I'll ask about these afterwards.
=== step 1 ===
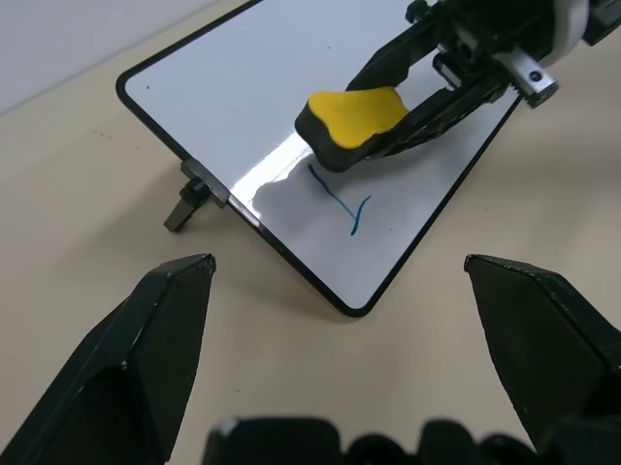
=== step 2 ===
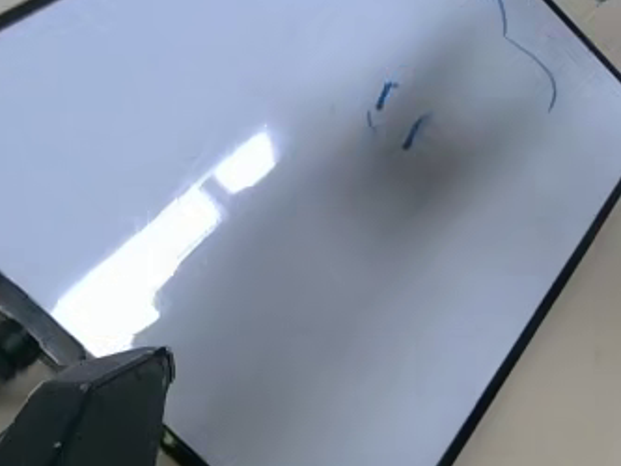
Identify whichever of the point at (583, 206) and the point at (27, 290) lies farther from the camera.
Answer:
the point at (583, 206)
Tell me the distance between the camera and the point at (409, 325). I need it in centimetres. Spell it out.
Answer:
twenty-four centimetres
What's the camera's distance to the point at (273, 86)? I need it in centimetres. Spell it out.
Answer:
twenty-five centimetres
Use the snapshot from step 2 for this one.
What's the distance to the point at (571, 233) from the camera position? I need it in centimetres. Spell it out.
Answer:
twenty-nine centimetres
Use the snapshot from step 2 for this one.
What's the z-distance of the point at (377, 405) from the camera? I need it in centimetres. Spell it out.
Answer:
twenty-two centimetres
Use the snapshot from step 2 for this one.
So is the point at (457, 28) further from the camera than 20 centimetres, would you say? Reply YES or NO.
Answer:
YES
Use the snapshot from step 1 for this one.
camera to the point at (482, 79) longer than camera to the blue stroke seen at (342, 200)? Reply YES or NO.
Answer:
NO
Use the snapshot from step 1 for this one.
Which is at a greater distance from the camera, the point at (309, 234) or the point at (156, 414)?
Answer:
the point at (309, 234)
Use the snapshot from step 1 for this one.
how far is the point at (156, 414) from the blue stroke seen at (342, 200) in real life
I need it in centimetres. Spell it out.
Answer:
eighteen centimetres
